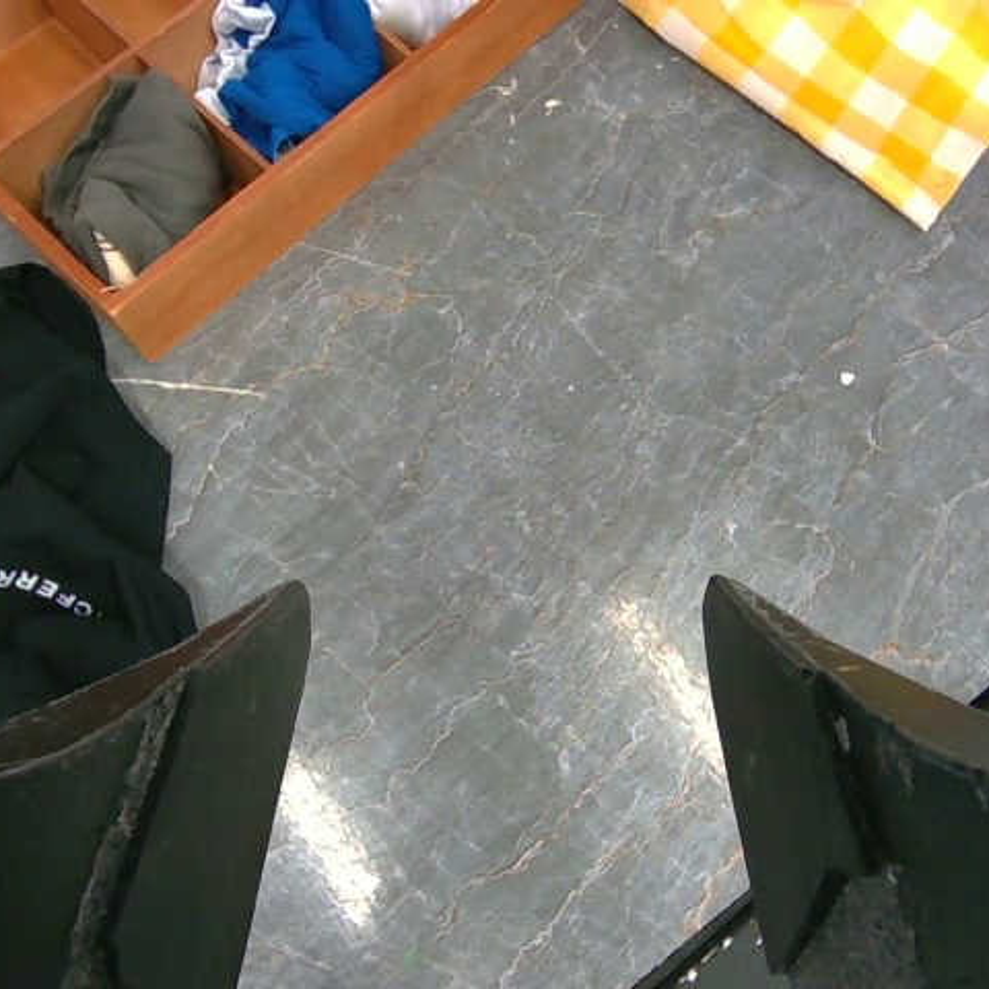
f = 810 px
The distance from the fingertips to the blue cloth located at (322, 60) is 29.6 centimeters.
